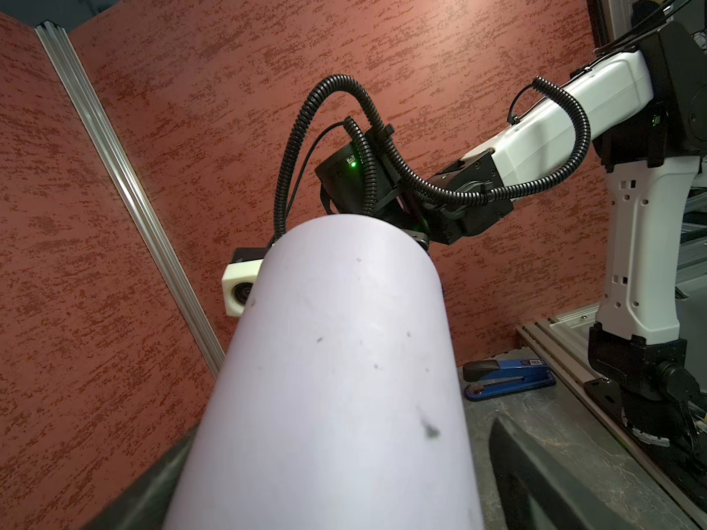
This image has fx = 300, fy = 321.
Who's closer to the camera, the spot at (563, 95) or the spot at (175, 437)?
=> The spot at (563, 95).
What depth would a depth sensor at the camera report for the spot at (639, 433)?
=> Approximately 0.385 meters.
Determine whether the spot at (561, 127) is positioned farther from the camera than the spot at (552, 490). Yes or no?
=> Yes.
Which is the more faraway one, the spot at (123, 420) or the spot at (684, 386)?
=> The spot at (123, 420).
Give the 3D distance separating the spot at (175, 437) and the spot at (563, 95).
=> Approximately 0.795 meters.
